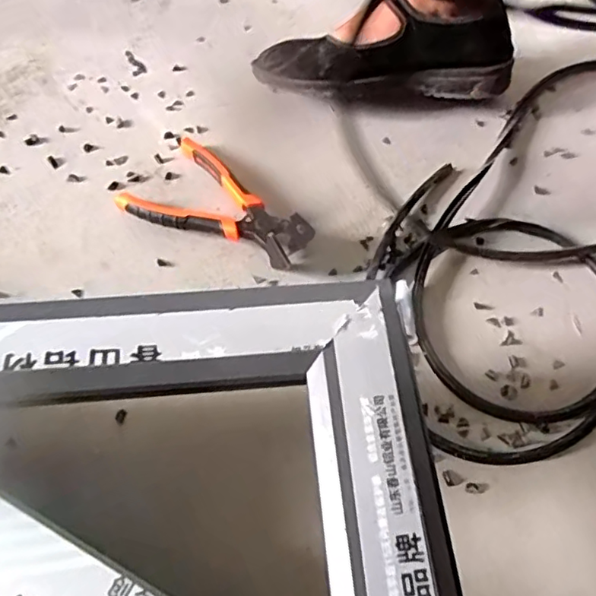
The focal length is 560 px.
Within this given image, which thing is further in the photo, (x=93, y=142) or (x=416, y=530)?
(x=93, y=142)

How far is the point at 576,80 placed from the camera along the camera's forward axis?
59.8cm

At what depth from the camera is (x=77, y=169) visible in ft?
1.689

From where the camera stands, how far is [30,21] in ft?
2.015

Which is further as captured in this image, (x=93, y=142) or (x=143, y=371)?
(x=93, y=142)

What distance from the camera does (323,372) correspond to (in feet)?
0.837

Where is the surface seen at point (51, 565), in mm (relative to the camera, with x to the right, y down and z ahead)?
(-125, 135, 281)

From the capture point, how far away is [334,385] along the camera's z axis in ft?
0.827

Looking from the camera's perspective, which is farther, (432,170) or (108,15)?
(108,15)

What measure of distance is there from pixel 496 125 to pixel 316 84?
0.186 metres

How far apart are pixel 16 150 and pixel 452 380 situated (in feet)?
1.456

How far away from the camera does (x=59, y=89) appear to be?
22.41 inches

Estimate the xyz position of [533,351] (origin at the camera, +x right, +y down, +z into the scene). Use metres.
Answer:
(0.186, 0.042, 0.439)

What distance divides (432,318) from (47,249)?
0.326 m

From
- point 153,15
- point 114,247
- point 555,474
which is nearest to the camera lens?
point 555,474

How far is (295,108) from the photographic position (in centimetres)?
57.4

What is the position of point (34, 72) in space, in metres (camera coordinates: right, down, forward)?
(-0.275, -0.236, 0.580)

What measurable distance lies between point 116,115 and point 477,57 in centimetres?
35.4

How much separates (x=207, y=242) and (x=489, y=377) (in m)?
0.256

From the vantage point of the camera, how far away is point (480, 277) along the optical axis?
0.474 metres

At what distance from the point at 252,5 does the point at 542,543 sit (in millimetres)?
618

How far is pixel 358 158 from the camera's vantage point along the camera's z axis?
539 millimetres

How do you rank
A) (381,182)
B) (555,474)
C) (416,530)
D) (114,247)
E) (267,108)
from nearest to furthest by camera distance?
(416,530) → (555,474) → (114,247) → (381,182) → (267,108)
